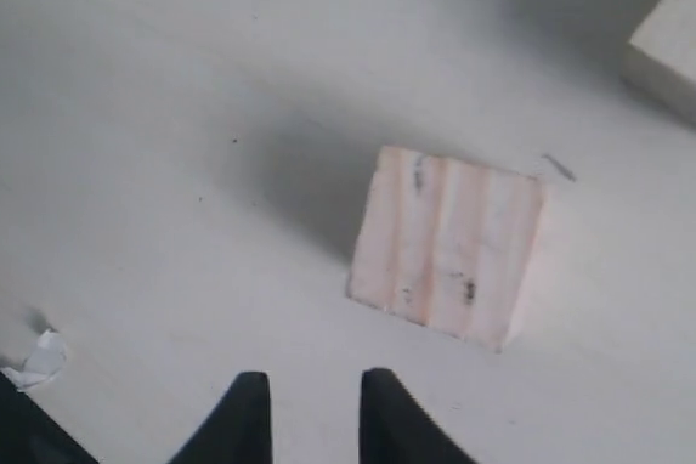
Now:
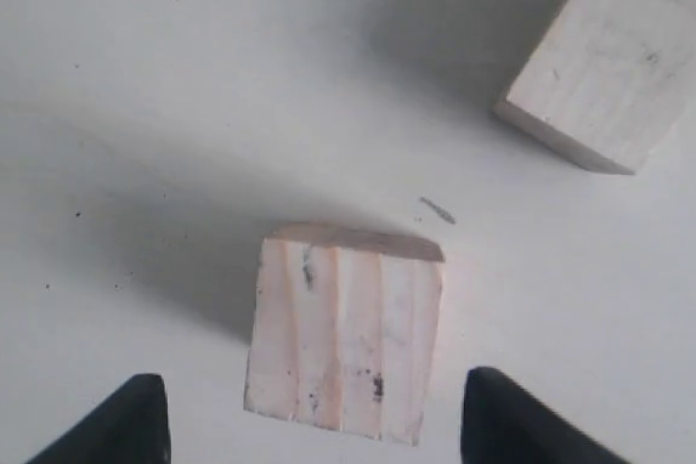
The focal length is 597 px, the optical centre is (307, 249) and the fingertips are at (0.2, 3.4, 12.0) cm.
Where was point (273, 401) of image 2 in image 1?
[372, 292]
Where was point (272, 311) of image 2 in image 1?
[381, 212]
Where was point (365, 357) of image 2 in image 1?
[460, 262]
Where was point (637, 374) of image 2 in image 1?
out of view
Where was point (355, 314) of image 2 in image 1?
[456, 221]
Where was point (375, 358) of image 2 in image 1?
[470, 264]
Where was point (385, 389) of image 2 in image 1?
[476, 293]
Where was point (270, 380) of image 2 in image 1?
[371, 273]
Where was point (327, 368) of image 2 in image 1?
[424, 268]
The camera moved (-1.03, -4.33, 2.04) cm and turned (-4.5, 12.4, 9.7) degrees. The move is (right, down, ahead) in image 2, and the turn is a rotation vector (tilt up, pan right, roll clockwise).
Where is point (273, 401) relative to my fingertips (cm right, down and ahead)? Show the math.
Match in image 1: (372, 292)
Lens distortion: small
Without the rotation = (372, 292) rotated by (4.5, -12.4, -9.7) degrees = (245, 244)
Parallax in y = 244 - 401 = -157 px
Pixels from centre = 244 - 249 = -5 px
Depth = (focal length × move down - pixels from centre × move ahead) / parallax = (597 × (-4.33) - (-5) × 2.04) / (-157) = (-2585.01 - (-10.2)) / (-157) = -2574.81 / (-157) = 16.4 cm
Right of the camera = (x - centre x) × depth / focal length = (273 - 307) × 16.4 / 597 = -0.9 cm
Down from the camera = (y - centre y) × depth / focal length = (401 - 249) × 16.4 / 597 = 4.2 cm
From the fingertips = (right, down, depth) - fingertips = (-0.9, 4.2, 16.4) - (0.2, 3.4, 12.0) = (-1.1, 0.8, 4.4) cm
Would the fingertips close on that exact spot? no
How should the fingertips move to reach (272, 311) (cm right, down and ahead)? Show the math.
Match in image 1: (381, 212)
Lens distortion: small
Without the rotation = (381, 212) rotated by (4.5, -12.4, -9.7) degrees = (241, 164)
Parallax in y = 164 - 311 = -147 px
Pixels from centre = 164 - 249 = -85 px
Depth = (focal length × move down - pixels from centre × move ahead) / parallax = (597 × (-4.33) - (-85) × 2.04) / (-147) = (-2585.01 - (-173.4)) / (-147) = -2411.61 / (-147) = 16.4 cm
Right of the camera = (x - centre x) × depth / focal length = (272 - 307) × 16.4 / 597 = -1.0 cm
Down from the camera = (y - centre y) × depth / focal length = (311 - 249) × 16.4 / 597 = 1.7 cm
From the fingertips = (right, down, depth) - fingertips = (-1.0, 1.7, 16.4) - (0.2, 3.4, 12.0) = (-1.2, -1.7, 4.4) cm
Would the fingertips close on that exact spot? no
